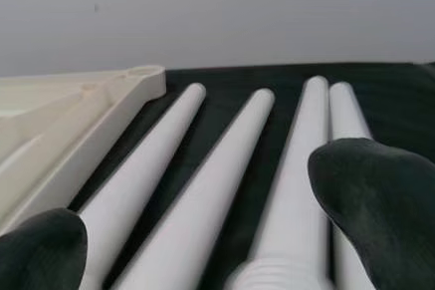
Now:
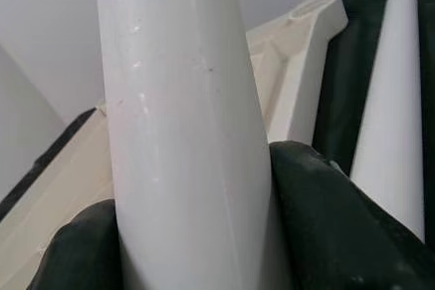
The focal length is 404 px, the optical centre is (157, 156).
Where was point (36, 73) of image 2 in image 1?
out of view
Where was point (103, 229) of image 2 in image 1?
on the gripper
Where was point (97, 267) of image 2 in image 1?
on the gripper
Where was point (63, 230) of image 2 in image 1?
on the gripper
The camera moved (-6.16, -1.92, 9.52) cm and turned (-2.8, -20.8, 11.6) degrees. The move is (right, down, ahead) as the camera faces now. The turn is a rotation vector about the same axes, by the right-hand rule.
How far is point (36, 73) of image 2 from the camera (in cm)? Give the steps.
Match in image 1: out of view, so can't triangulate
Depth by eye: about 83.7 cm
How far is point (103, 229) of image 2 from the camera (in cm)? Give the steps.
Match in image 1: it moves with the camera, so can't triangulate
Depth by eye: about 7.6 cm
